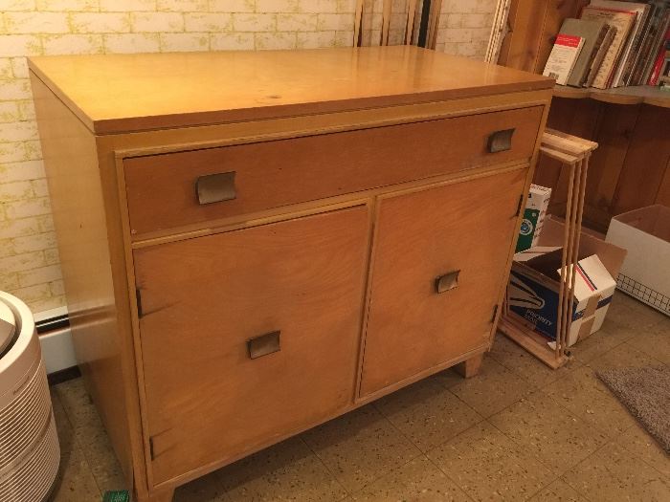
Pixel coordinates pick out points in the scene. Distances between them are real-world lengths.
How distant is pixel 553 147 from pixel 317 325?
0.84 metres

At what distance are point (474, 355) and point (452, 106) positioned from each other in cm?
81

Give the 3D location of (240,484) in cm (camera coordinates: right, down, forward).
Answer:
(-23, 56, 138)

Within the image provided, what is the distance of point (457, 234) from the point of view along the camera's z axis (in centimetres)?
141

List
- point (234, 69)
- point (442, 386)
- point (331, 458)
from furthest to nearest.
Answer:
1. point (442, 386)
2. point (331, 458)
3. point (234, 69)

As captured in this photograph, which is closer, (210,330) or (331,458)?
(210,330)

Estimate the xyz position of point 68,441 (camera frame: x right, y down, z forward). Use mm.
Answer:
(-679, 485, 1458)

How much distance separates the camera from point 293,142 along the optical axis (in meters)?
1.02

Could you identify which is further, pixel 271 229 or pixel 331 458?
pixel 331 458

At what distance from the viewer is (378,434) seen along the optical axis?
1.55 metres

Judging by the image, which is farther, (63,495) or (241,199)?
(63,495)

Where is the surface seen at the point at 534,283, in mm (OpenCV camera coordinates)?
(672, 110, 1928)

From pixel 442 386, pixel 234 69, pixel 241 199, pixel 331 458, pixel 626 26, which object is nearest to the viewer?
pixel 241 199

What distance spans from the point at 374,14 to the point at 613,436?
140cm

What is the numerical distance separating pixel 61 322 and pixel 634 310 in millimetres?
2001

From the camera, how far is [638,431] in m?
1.62

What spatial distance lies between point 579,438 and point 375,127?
3.53ft

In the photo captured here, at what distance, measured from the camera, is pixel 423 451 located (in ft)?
4.95

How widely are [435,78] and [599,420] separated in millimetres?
1095

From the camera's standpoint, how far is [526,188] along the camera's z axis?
150 cm

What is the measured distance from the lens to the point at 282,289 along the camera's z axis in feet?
3.80

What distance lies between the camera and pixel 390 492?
4.54 feet

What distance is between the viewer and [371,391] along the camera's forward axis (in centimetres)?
149
